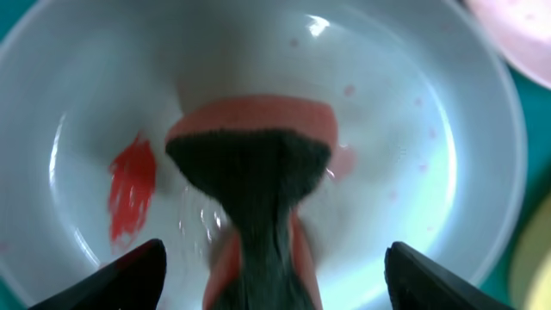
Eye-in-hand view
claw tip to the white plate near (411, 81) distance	7.5 centimetres
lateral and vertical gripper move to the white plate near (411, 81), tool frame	4.6 centimetres to the right, then 5.4 centimetres up
